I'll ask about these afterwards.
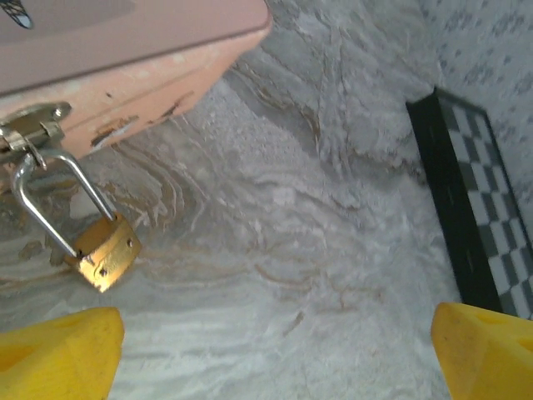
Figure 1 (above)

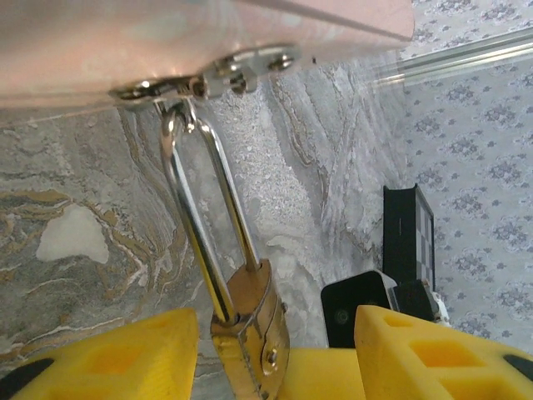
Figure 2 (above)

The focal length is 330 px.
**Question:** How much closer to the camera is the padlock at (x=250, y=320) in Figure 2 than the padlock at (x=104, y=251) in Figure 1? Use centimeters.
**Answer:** 6.6 centimeters

